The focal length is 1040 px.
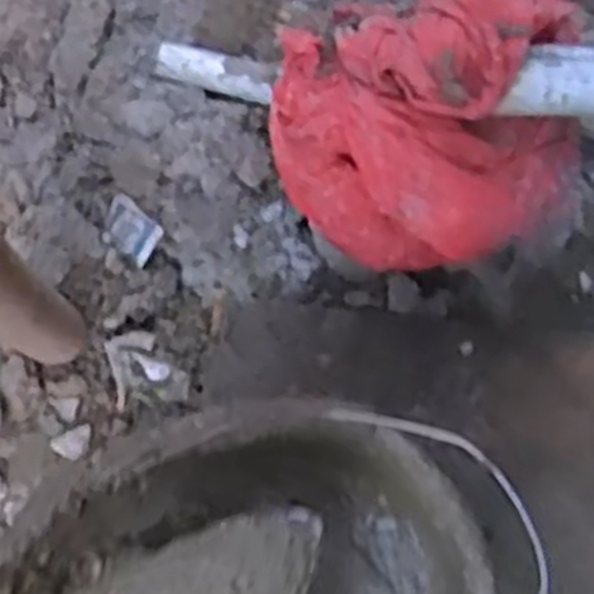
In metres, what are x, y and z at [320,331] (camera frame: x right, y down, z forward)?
(0.019, 0.026, 0.814)

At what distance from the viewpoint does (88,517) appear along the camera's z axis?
649 millimetres

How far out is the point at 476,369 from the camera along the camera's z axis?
30.78 inches

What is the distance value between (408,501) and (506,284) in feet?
0.856

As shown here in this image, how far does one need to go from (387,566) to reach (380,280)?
0.253m

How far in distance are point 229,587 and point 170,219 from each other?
0.498 m

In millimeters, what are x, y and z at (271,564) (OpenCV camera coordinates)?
(-12, 128, 511)

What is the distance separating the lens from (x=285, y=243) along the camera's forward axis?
91.0cm

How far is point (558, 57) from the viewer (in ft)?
1.925

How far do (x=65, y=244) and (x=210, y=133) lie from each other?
174mm

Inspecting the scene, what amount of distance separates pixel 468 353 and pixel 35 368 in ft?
1.313

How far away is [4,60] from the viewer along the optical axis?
101.5cm

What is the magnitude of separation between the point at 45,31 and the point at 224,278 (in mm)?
292

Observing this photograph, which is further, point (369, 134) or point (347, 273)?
point (347, 273)

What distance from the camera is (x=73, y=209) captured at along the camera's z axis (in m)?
0.974

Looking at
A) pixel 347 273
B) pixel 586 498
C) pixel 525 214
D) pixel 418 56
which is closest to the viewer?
pixel 418 56

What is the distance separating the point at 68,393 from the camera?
3.155 ft

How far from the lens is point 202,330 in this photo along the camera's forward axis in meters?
0.980

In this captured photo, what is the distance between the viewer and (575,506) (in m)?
0.748

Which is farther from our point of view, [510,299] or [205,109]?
[205,109]

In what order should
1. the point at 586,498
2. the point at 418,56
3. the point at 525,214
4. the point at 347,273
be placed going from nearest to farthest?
the point at 418,56, the point at 525,214, the point at 586,498, the point at 347,273

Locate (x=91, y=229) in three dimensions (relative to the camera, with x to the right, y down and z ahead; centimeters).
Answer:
(-18.9, -6.3, 97.1)
